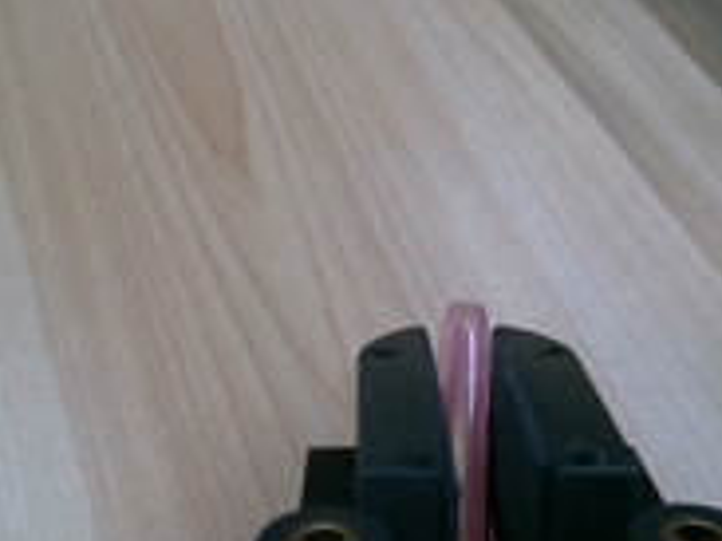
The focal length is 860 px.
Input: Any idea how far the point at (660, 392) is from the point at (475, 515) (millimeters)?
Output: around 52 mm
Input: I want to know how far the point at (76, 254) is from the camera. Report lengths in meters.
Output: around 0.144 m
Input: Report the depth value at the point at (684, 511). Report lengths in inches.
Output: around 2.7 in
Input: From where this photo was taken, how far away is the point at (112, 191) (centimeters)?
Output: around 15.2 cm
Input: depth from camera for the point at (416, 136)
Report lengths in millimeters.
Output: around 158 mm
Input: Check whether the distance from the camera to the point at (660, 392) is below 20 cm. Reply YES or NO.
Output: YES
